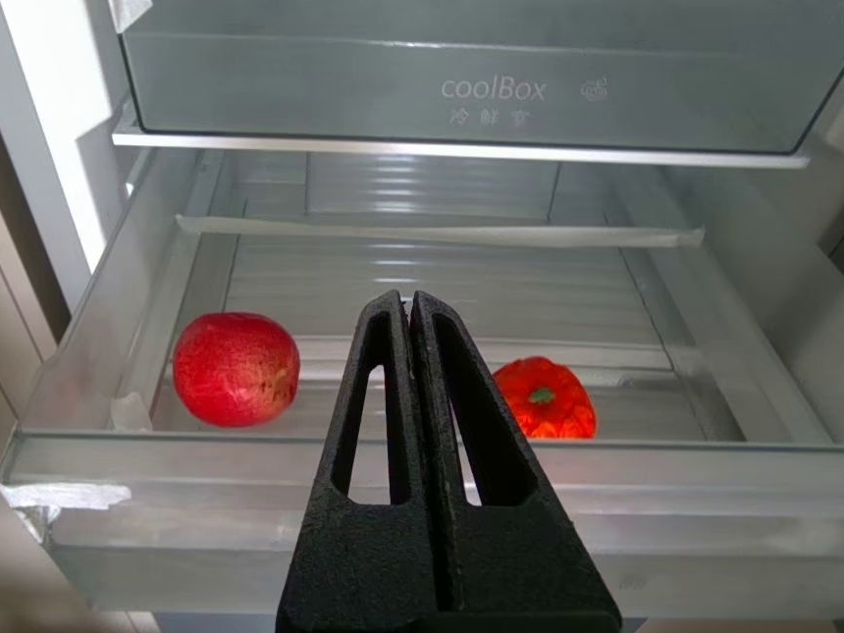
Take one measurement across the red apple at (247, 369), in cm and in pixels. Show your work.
Actual size ~ 8.5 cm
Endpoints: (174, 369), (298, 369)
Apparent size = 298 - 174 = 124 px
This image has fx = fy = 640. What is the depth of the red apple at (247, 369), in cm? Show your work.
Depth = focal length * actual size / apparent size = 640 * 8.5 / 124 = 43.9 cm
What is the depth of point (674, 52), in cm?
41.7
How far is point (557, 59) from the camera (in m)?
0.420
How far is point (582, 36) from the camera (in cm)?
41.0
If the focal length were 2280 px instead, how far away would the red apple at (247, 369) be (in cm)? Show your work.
Depth = focal length * actual size / apparent size = 2280 * 8.5 / 124 = 156.3 cm
